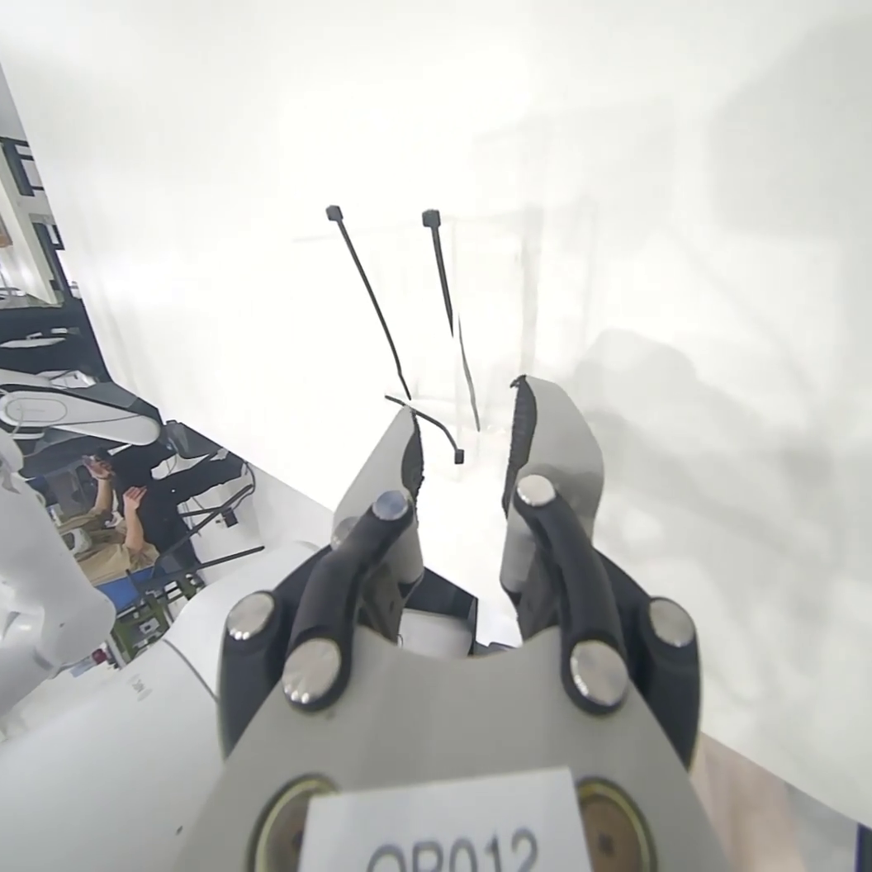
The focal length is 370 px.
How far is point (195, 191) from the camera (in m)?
0.288
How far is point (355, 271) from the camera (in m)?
0.210
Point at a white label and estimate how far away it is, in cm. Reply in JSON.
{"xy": [518, 822], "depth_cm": 4.4}
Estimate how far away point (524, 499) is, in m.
0.082
